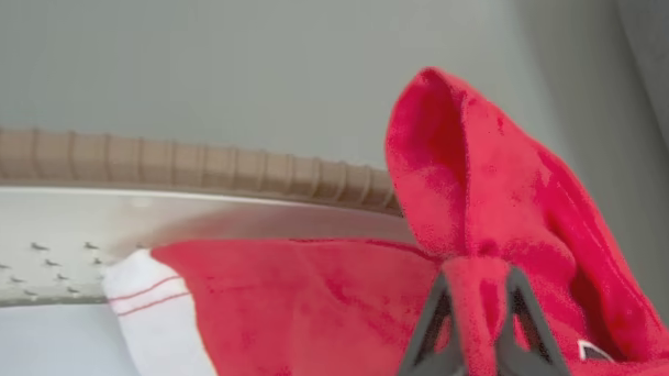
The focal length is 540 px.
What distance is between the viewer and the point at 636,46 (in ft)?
1.082

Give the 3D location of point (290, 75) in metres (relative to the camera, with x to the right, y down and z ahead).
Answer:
(-0.022, -0.061, 0.312)

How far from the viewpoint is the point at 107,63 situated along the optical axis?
0.951 ft

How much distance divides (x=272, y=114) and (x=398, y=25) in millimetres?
100

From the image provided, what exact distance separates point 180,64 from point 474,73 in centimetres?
17.0

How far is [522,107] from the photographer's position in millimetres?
345

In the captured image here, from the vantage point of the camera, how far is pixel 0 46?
28.1 centimetres

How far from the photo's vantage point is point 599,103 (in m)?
0.362

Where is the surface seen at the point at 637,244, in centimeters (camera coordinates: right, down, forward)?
(20.7, 3.7, 33.3)

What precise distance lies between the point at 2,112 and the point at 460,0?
258mm

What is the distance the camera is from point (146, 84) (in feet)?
0.956

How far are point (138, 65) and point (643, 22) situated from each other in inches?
11.46

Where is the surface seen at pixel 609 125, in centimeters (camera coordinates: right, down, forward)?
(19.6, -4.7, 35.8)

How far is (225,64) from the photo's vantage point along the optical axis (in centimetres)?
30.5

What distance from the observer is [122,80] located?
289 millimetres

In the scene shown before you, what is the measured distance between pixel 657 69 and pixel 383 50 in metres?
0.174

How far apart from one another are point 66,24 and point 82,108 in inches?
1.68

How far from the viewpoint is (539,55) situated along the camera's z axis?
1.188 feet
